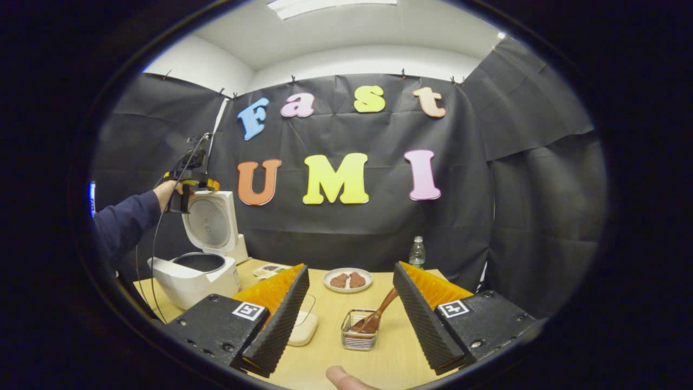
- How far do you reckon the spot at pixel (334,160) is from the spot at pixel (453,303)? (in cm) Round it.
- Around 91 centimetres.
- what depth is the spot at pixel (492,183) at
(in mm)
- Around 730 millimetres.
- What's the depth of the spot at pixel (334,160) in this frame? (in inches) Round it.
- Around 36 inches.
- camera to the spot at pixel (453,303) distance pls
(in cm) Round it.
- Around 6 centimetres.
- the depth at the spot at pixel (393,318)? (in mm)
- Around 360 millimetres.
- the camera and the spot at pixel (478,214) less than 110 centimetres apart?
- Yes.
